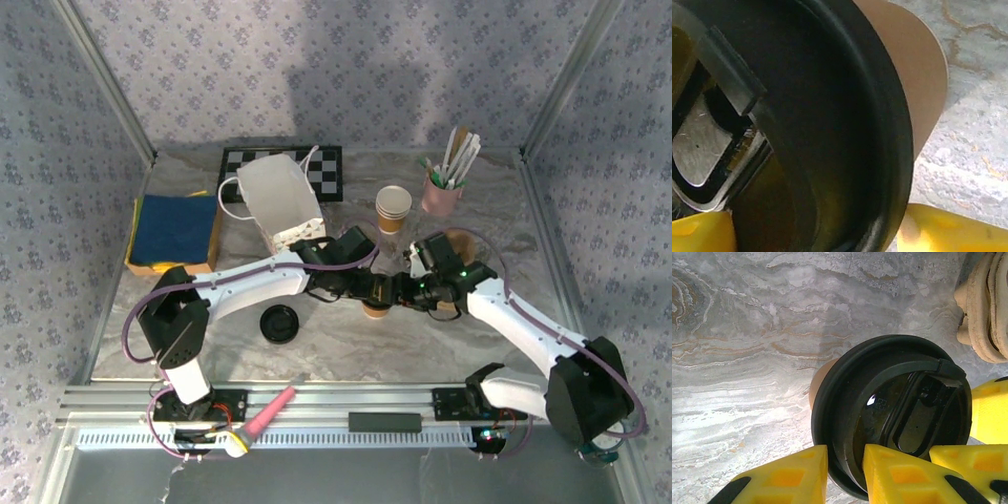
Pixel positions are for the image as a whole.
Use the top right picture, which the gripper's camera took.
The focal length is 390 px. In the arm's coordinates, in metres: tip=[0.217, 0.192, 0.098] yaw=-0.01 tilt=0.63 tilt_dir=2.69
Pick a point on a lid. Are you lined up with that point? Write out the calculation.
Lid: pixel (789, 127)
Spot straight below the gripper: (815, 224)
Error right in the image ≈ 0.006 m, after correcting for the viewing angle (in raw pixels, the point is left of the landing spot)
Error up in the image ≈ 0.030 m
Image right, in the arm's axes = (cos(yaw), sin(yaw)) = (cos(-0.01), sin(-0.01)) = (1.000, -0.010)
Image up, in the arm's axes = (-sin(yaw), cos(yaw)) = (0.010, 1.000)
Move = error right * image right + error up * image up = 0.006 * (1.000, -0.010) + 0.030 * (0.010, 1.000) = (0.006, 0.030) m
New position = tip + move = (0.217, 0.192) + (0.006, 0.030) = (0.223, 0.222) m
Length of the move = sqrt(0.006^2 + 0.030^2) = 0.031 m
Lined up (within 0.02 m)? 0.031 >= 0.02, so no
